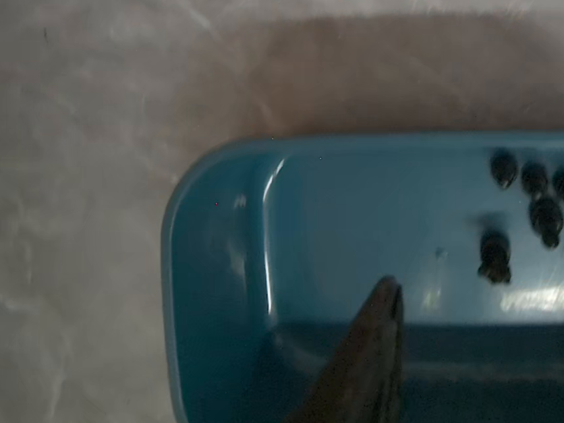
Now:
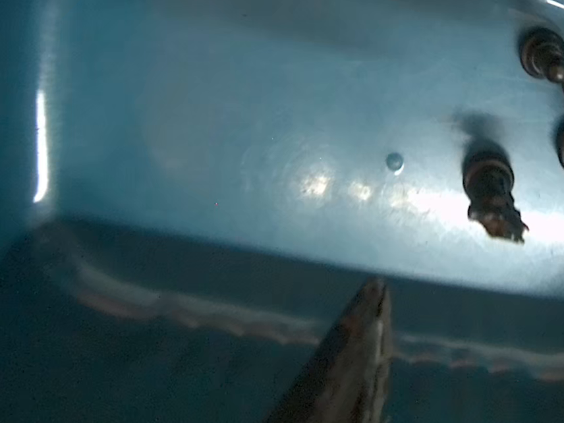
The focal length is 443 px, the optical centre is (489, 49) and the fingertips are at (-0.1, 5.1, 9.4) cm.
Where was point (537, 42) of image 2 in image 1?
[500, 165]
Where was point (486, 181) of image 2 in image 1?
[490, 251]
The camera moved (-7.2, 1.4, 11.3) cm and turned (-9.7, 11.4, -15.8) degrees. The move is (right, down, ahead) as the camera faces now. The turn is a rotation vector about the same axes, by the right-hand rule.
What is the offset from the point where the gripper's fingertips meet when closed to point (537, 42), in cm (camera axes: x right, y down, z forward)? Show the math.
In image 1: (500, 165)
Lens distortion: small
With the camera's turn undone = (500, 165) rotated by (9.7, -11.4, 15.8) degrees = (391, 76)
Shift in x = 391 - 537 = -146 px
Pixels from centre = 391 - 489 = -98 px
Depth = (focal length * move right - pixels from centre * move ahead) / shift = (443 * (-7.2) - (-98) * 11.3) / (-146) = (-3189.6 - (-1107.4)) / (-146) = -2082.2 / (-146) = 14.3 cm
Right of the camera = (x - centre x) * depth / focal length = (537 - 489) * 14.3 / 443 = 1.5 cm
Down from the camera = (y - centre y) * depth / focal length = (42 - 49) * 14.3 / 443 = -0.2 cm
From the fingertips = (right, down, depth) - fingertips = (1.5, -0.2, 14.3) - (-0.1, 5.1, 9.4) = (1.6, -5.3, 4.9) cm
Is that point where the fingertips would close? no
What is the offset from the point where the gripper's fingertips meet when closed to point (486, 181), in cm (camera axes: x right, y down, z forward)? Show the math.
In image 1: (490, 251)
Lens distortion: small
With the camera's turn undone = (490, 251) rotated by (9.7, -11.4, 15.8) degrees = (360, 153)
Shift in x = 360 - 486 = -126 px
Pixels from centre = 360 - 489 = -129 px
Depth = (focal length * move right - pixels from centre * move ahead) / shift = (443 * (-7.2) - (-129) * 11.3) / (-126) = (-3189.6 - (-1457.7)) / (-126) = -1731.9 / (-126) = 13.7 cm
Right of the camera ~ -0.1 cm
Down from the camera ~ 3.8 cm
From the fingertips = (right, down, depth) - fingertips = (-0.1, 3.8, 13.7) - (-0.1, 5.1, 9.4) = (0.0, -1.3, 4.3) cm
Is that point where the fingertips would close? no
